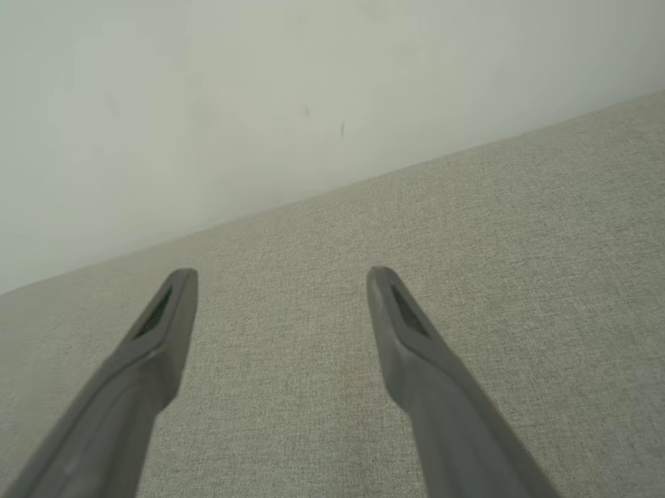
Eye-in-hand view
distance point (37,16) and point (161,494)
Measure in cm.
53.5 cm
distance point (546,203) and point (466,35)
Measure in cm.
25.6 cm
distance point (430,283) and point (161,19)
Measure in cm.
42.0 cm
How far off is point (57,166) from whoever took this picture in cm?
57.5 cm
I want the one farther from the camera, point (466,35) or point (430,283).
Point (466,35)
